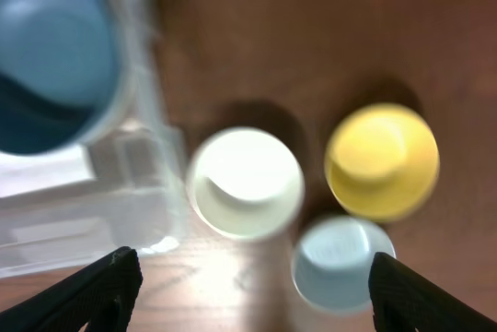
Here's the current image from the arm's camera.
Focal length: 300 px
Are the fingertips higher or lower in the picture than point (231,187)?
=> Lower.
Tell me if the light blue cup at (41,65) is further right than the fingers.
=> No.
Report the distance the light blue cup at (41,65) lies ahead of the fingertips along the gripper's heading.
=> Roughly 10 in.
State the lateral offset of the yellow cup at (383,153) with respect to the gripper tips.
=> 6 in right.
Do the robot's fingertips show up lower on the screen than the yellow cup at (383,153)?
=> Yes.
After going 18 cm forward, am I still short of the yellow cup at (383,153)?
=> Yes.
